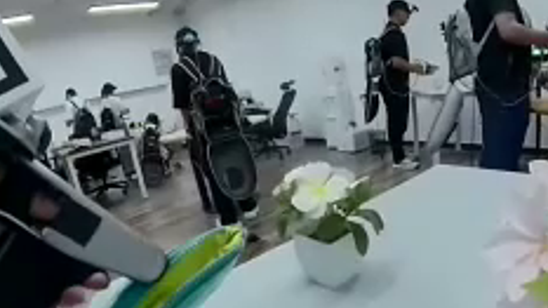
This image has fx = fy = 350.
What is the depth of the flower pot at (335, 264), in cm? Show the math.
True size ≈ 7.4 cm
Edges: (299, 262), (361, 262)
Apparent size = 361 − 299 = 62 px
Distance from the camera = focal length × true size / apparent size = 350 × 7.4 / 62 = 41.8 cm
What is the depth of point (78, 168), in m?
4.015
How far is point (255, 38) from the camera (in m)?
5.461
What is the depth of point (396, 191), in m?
0.722
